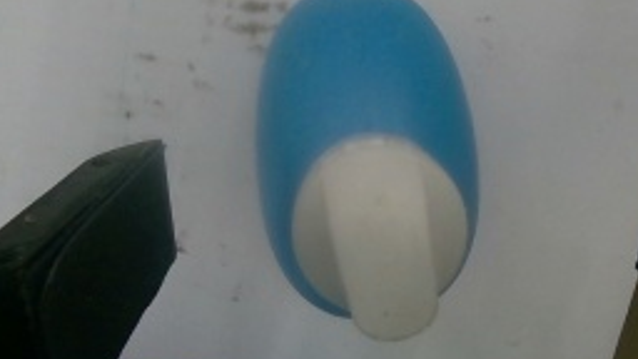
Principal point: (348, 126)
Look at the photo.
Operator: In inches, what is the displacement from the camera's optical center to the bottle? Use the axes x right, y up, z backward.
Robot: (0.1, 0.0, -4.4)
